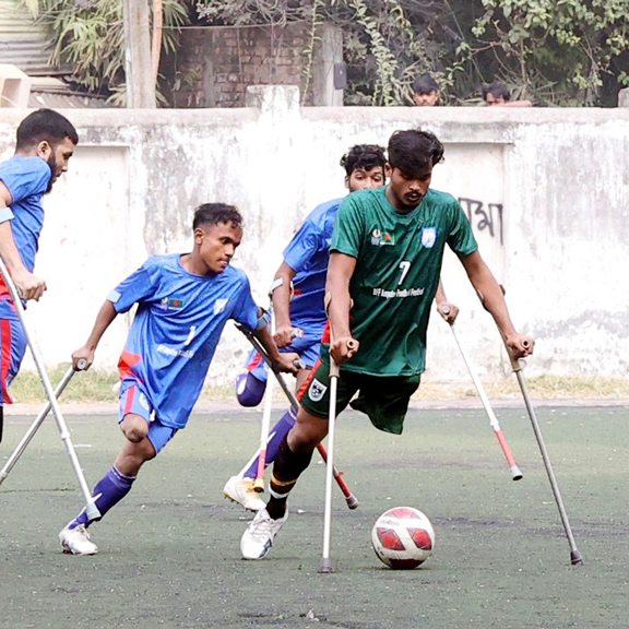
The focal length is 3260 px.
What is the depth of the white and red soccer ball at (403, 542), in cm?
1233.0
